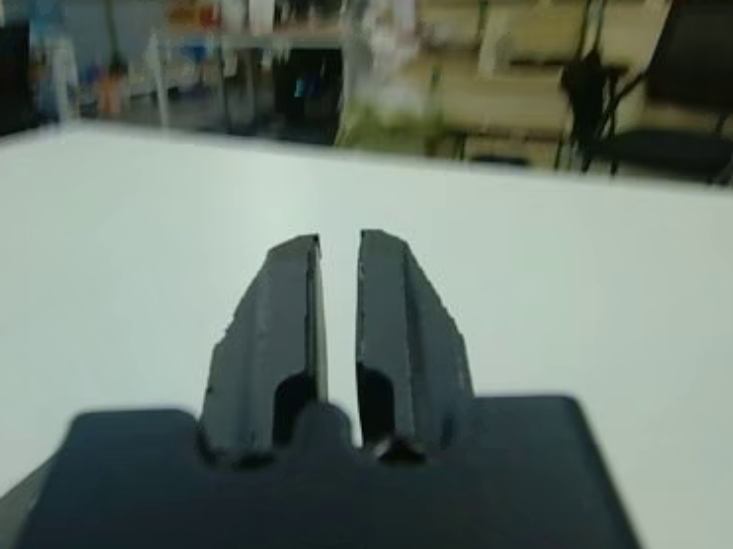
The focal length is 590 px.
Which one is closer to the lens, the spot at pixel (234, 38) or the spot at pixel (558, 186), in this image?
the spot at pixel (558, 186)
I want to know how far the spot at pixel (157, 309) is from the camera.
37.6 centimeters
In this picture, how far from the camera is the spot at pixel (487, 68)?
275.3 centimeters
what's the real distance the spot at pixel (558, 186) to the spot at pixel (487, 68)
234.1 centimeters
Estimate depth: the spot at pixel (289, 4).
370.3 centimeters
